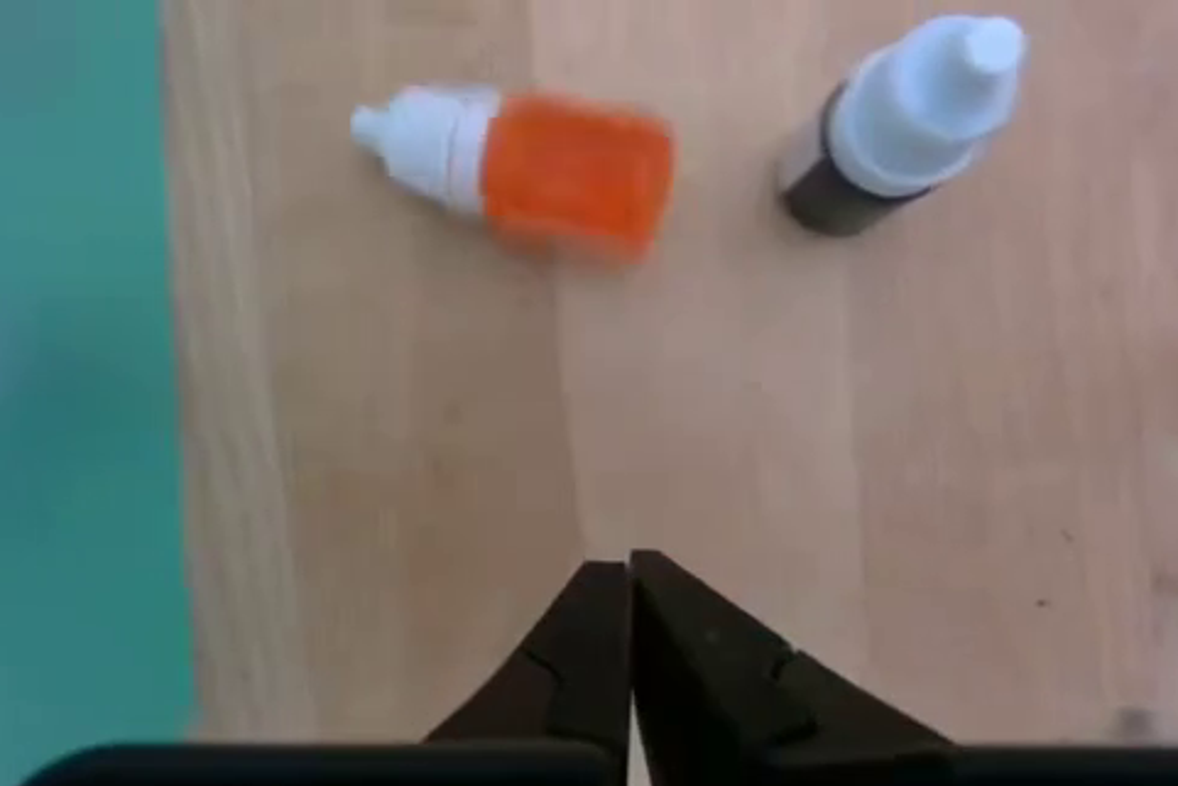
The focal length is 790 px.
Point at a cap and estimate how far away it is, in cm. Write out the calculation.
Position in the image: (929, 94)
Edge pixels: (882, 50), (980, 149)
Span in the image = sqrt((980 - 882)^2 + (149 - 50)^2) = 139 px
True span ≈ 1.6 cm
Depth = focal length * true span / span in the image = 790 * 1.6 / 139 = 9.1 cm
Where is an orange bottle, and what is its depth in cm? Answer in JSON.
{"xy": [549, 162], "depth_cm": 11.6}
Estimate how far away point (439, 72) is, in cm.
12.7
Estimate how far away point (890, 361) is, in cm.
12.8
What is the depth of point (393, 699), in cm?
13.1
